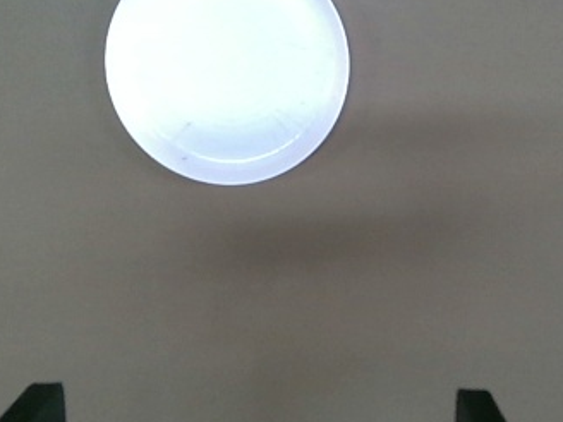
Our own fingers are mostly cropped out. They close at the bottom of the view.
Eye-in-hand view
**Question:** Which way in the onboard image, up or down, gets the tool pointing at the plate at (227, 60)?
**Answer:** up

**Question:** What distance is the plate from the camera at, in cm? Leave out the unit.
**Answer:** 51.7

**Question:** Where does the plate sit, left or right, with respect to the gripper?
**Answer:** left

